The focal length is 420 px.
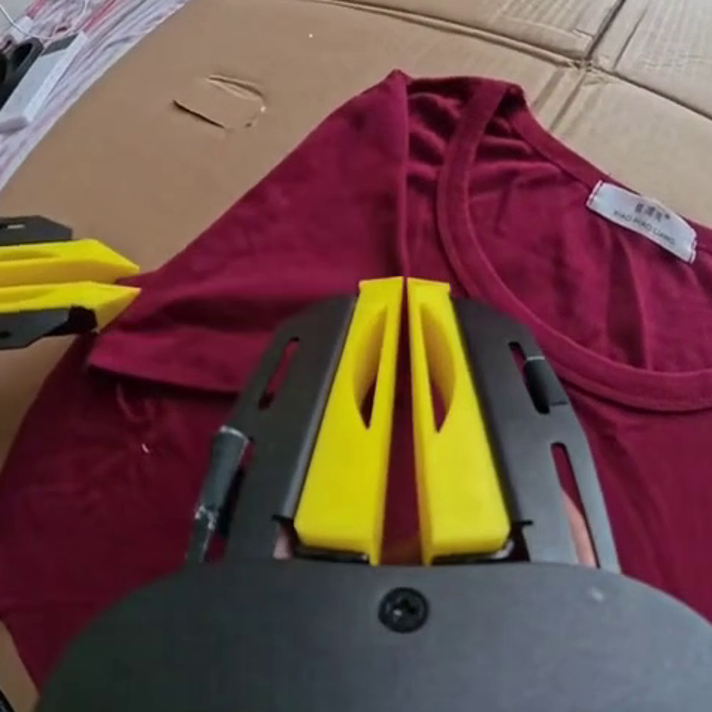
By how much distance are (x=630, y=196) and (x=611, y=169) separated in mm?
49

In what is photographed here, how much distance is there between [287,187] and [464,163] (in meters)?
0.16

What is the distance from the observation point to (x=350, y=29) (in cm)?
43.3

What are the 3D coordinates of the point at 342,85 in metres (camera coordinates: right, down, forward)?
(-0.020, -0.296, 0.403)

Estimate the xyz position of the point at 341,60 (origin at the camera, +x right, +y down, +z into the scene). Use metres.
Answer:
(-0.025, -0.345, 0.417)

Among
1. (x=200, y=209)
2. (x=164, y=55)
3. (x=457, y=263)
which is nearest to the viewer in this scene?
(x=457, y=263)

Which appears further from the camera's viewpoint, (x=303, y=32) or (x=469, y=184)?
(x=303, y=32)

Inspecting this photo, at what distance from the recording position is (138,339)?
1.098 ft

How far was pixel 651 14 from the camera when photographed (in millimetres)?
333

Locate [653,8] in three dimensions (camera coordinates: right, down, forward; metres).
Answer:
(0.389, -0.446, 0.336)

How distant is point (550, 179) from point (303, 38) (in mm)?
389

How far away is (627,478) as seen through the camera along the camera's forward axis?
0.23 metres

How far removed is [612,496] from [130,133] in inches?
25.75

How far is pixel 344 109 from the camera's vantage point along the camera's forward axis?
13.99 inches

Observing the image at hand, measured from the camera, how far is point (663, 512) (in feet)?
0.72

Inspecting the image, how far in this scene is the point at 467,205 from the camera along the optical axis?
12.28 inches

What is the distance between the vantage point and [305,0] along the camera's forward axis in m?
0.48

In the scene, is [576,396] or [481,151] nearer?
[576,396]

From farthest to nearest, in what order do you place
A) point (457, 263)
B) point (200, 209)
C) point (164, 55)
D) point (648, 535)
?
1. point (164, 55)
2. point (200, 209)
3. point (457, 263)
4. point (648, 535)

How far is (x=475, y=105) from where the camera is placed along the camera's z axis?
1.076ft

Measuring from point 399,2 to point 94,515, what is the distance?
0.68 m

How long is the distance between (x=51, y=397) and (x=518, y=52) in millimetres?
611

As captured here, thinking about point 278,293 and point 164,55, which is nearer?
point 278,293
